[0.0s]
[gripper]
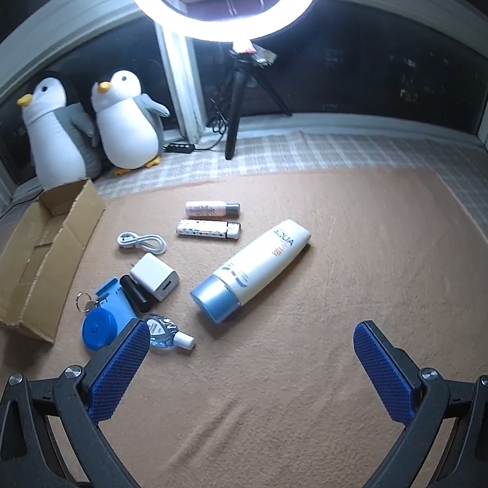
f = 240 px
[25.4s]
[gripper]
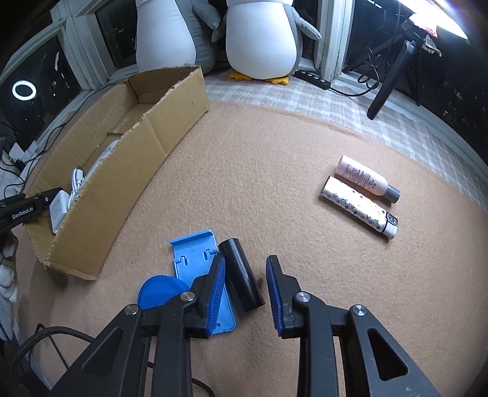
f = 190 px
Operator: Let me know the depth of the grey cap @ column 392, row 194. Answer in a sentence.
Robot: The camera is 5.5 inches from the grey cap @ column 392, row 194.
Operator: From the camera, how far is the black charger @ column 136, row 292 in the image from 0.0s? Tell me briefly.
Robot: Depth: 9.5 inches.
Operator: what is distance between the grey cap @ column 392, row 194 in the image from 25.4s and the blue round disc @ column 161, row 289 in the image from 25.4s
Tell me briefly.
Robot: approx 8.4 inches
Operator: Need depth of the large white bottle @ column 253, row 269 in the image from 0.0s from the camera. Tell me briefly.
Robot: About 9.1 inches.
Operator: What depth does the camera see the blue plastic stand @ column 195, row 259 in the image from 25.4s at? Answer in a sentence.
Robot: It's 5.4 inches away.
